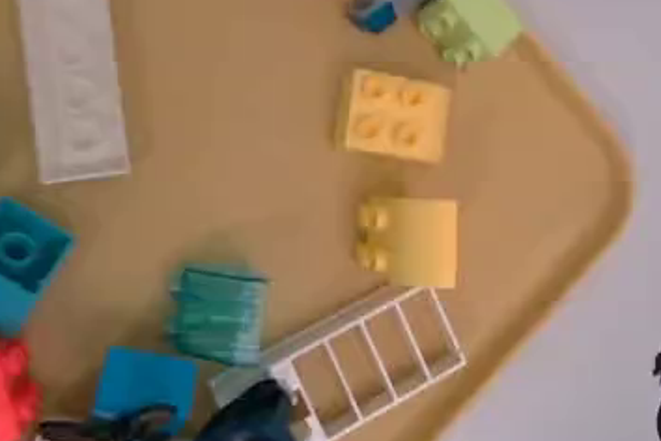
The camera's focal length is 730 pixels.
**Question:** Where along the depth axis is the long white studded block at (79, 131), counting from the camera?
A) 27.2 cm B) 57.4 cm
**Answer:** A

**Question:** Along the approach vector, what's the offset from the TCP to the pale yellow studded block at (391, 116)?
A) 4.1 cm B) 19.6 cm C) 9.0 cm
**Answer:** B

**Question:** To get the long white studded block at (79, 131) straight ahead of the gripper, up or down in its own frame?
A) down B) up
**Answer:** A

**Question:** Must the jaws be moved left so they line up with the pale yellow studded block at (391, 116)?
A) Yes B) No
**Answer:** B

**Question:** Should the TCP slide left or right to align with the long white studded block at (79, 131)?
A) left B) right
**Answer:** A

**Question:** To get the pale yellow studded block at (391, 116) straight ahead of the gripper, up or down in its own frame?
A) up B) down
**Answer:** B

